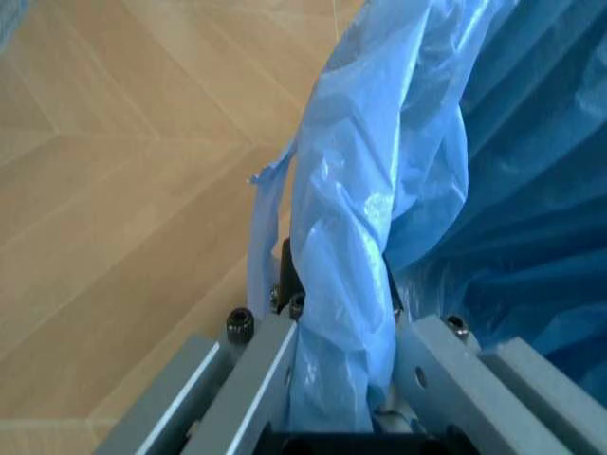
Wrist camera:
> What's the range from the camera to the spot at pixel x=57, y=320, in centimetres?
45.7 centimeters.
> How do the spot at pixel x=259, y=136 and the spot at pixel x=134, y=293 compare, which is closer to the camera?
The spot at pixel x=134, y=293.
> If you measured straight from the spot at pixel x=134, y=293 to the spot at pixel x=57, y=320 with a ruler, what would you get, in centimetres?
10.8 centimeters.
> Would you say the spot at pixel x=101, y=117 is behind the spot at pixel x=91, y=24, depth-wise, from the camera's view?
No.
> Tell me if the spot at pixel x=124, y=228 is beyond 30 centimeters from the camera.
Yes.
